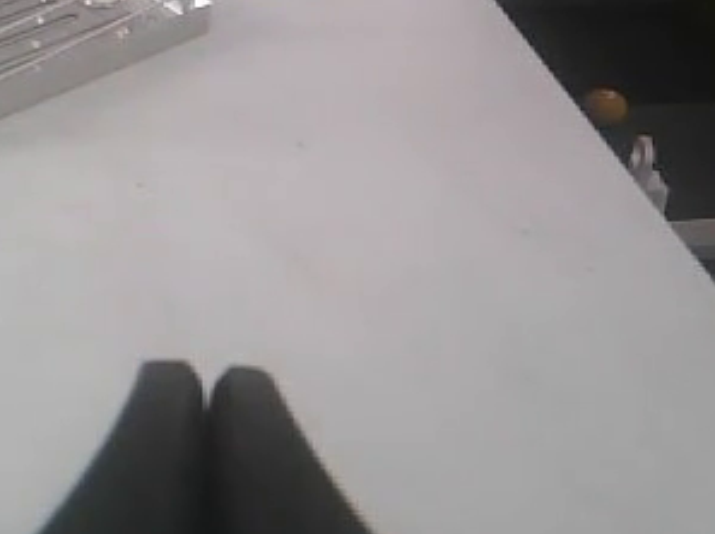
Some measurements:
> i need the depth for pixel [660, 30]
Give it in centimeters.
190.6
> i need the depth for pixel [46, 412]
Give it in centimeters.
32.1
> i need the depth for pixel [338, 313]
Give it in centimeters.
36.6
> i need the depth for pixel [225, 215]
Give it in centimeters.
39.5
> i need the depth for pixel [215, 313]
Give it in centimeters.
35.9
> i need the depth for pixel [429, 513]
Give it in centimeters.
31.5
